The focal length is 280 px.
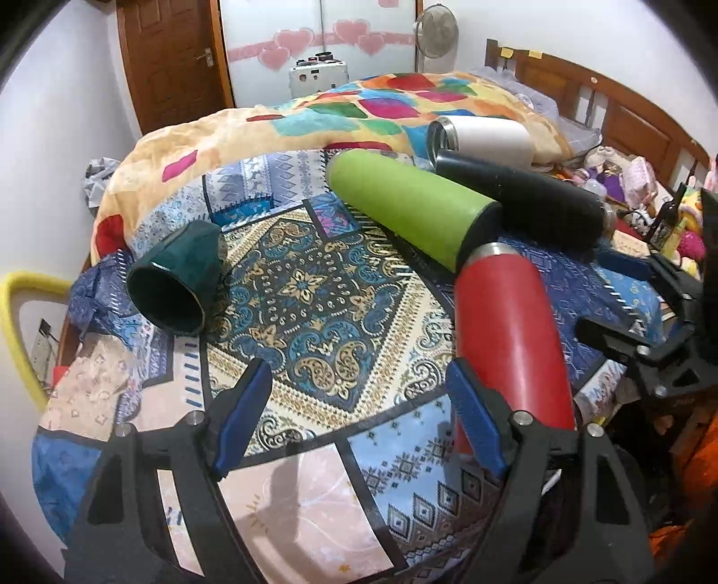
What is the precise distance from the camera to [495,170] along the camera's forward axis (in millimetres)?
218

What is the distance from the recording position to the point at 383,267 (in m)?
0.22

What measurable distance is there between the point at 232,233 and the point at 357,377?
0.21 meters

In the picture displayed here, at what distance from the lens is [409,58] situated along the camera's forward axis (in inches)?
62.54

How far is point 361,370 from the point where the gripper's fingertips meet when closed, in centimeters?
3.8

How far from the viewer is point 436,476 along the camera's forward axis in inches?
4.63

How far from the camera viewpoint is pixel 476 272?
147 millimetres

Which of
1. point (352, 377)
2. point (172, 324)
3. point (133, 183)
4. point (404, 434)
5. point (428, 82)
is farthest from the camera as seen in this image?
point (428, 82)

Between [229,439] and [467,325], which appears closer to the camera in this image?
[229,439]

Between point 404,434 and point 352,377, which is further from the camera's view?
point 352,377

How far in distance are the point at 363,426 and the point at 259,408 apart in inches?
2.74

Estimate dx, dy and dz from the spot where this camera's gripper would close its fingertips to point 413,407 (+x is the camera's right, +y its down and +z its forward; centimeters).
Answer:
(3.1, 3.3, 1.5)

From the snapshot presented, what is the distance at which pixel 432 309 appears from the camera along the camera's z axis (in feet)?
0.63

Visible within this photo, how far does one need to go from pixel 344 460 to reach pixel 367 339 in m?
0.08

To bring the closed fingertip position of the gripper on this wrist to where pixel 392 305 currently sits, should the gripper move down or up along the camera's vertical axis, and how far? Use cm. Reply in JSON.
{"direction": "up", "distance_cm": 2.3}

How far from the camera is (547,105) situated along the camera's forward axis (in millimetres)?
789

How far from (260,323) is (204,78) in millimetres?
2619

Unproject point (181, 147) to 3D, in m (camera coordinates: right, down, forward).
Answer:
(-0.443, -0.353, 0.514)

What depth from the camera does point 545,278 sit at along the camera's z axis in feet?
0.66

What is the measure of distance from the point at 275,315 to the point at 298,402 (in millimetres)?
72

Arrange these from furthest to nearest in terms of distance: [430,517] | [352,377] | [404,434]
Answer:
[352,377] → [404,434] → [430,517]

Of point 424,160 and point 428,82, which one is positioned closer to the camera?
point 424,160

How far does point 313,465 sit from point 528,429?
114 millimetres

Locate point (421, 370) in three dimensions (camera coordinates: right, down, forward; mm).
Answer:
(38, 50, 162)

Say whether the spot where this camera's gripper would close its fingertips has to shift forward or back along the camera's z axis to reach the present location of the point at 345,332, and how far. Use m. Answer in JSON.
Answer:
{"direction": "forward", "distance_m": 0.054}

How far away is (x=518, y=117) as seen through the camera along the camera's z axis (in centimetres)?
70.6

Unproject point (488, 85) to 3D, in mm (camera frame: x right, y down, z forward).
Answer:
(556, -876, 850)
